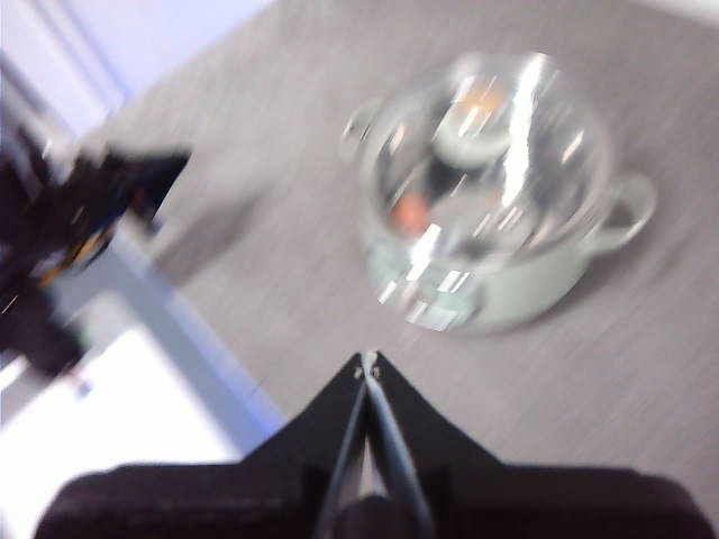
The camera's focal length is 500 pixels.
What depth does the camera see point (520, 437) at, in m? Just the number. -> 0.476
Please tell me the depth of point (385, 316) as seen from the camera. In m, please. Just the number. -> 0.566
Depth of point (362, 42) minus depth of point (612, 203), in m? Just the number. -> 0.384
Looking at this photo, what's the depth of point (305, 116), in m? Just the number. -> 0.766
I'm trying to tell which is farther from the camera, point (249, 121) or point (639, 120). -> point (249, 121)
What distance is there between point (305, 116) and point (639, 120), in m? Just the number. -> 0.460
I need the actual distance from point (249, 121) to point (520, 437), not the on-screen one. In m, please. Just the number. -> 0.588
